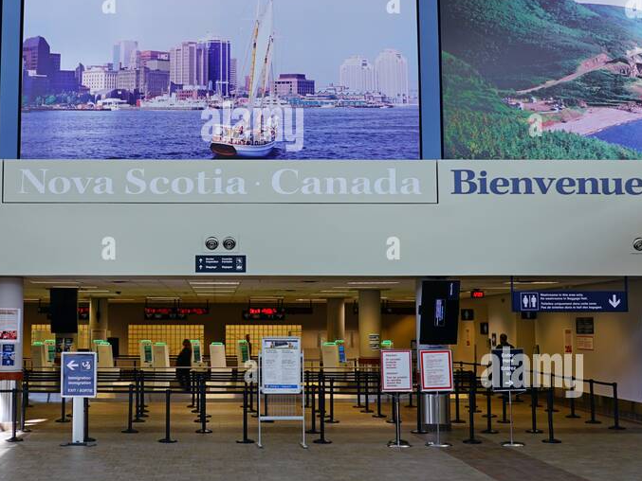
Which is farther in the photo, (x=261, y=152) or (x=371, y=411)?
(x=371, y=411)

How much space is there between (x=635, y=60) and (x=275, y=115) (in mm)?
6476

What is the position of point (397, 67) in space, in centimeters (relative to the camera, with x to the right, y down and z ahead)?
(135, -306, 1898)

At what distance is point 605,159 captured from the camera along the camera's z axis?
19.1 meters

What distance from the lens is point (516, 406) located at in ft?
78.1

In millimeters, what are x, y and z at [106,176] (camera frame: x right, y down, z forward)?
(-3697, -1101, 18378)

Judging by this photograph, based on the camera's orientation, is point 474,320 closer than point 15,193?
No

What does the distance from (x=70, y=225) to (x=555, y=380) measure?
11.8 meters

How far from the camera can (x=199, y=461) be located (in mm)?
14217

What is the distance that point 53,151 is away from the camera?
60.6ft

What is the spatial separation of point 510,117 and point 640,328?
4.76m

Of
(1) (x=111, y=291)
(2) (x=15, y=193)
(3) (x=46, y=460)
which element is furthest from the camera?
(1) (x=111, y=291)

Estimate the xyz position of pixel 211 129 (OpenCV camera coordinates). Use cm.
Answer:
(-190, -194, 1864)

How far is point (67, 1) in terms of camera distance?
1873cm

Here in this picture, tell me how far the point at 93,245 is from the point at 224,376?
1065 centimetres

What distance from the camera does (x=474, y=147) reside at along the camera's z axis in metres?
19.0

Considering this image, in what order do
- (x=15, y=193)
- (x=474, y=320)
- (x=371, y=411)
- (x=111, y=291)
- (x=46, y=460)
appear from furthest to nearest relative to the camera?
(x=474, y=320) > (x=111, y=291) > (x=371, y=411) > (x=15, y=193) > (x=46, y=460)

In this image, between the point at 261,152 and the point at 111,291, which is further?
the point at 111,291

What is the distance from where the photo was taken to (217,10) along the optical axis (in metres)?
18.9

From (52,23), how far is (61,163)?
101 inches

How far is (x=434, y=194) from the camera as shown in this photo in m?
18.7

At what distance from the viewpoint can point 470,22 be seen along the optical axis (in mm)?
19136

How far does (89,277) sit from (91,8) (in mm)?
4848
